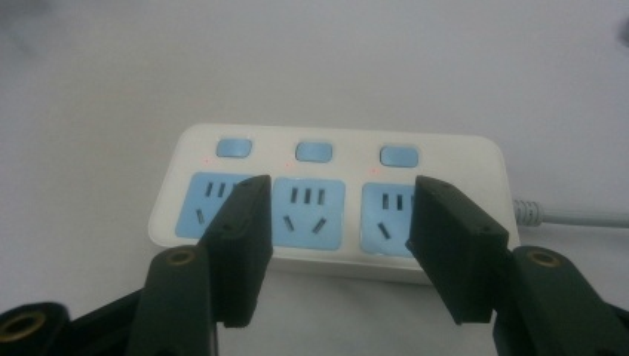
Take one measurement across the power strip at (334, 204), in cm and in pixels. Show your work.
Real span ~ 7.3 cm
Edges: (331, 274), (339, 129)
Apparent span = sqrt((339 - 331)**2 + (274 - 129)**2) = 145 px
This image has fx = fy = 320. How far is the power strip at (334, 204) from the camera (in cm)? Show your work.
Distance from the camera = focal length * real span / apparent span = 320 * 7.3 / 145 = 16.1 cm
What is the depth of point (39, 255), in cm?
17.7
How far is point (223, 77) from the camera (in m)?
0.234
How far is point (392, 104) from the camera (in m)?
0.213
